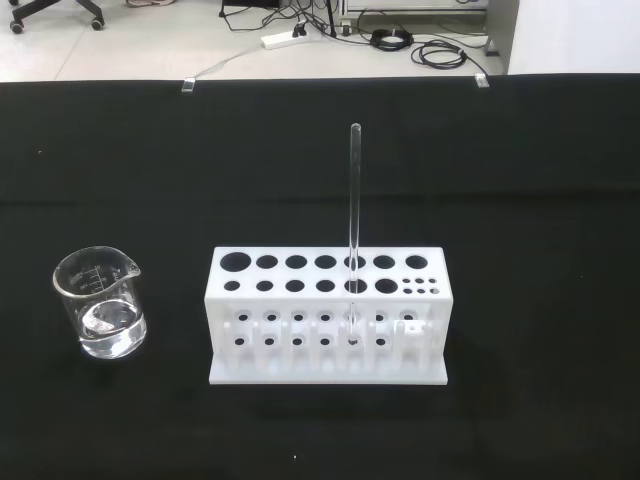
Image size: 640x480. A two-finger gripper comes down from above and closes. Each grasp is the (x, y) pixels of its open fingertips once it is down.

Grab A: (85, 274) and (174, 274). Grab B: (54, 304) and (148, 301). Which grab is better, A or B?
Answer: B

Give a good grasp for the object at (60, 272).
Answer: [[52, 306], [147, 274]]

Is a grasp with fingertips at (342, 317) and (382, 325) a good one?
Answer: No

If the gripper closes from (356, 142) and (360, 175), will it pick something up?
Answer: Yes

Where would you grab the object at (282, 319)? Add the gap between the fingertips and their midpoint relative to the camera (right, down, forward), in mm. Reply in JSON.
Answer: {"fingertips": [[330, 158], [377, 163]], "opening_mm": 39, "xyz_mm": [25, -64, 495]}

